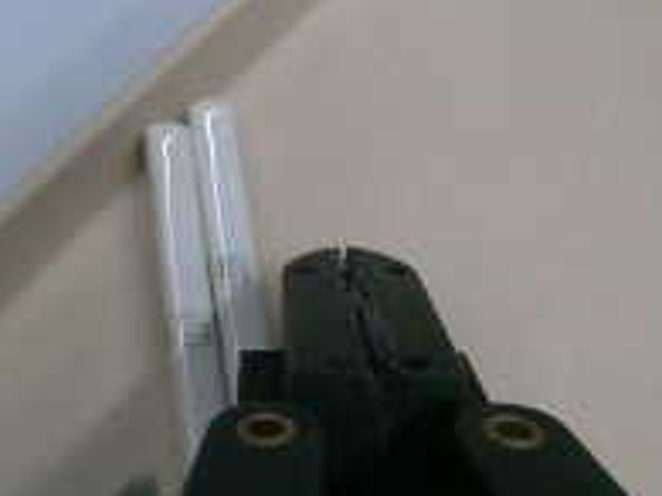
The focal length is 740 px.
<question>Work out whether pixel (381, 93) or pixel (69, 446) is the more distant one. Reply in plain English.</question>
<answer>Ranking pixel (381, 93) and pixel (69, 446) by depth, the farther comes out as pixel (381, 93).</answer>
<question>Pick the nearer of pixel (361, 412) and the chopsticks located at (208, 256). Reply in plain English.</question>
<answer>Out of pixel (361, 412) and the chopsticks located at (208, 256), closest to the camera is pixel (361, 412).</answer>
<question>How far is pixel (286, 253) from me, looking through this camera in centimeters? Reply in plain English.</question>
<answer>In camera coordinates, pixel (286, 253) has a depth of 12.3cm.</answer>
